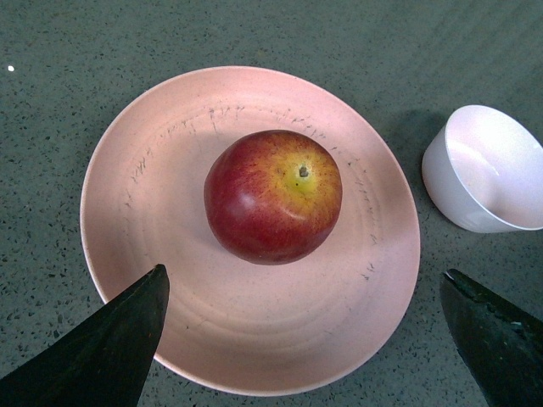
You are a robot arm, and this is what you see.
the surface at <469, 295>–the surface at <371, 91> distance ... 0.29 meters.
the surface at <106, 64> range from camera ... 0.26 meters.
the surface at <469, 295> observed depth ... 0.09 meters.
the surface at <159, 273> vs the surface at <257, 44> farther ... The surface at <257, 44>.
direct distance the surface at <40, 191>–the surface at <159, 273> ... 0.16 meters.
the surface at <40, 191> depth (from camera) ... 0.21 meters.
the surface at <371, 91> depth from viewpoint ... 0.33 meters.
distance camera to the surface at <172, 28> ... 0.29 meters.
